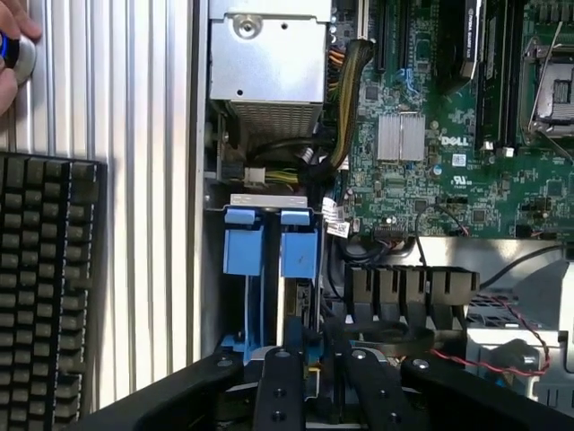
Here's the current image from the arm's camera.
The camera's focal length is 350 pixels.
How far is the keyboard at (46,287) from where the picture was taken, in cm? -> 33.2 cm
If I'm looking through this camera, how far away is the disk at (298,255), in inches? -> 8.1 in
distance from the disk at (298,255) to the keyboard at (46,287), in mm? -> 271 mm
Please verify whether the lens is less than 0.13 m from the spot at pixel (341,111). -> no
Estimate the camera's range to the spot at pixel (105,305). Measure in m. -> 0.373 m
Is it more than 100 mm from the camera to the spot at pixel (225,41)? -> yes
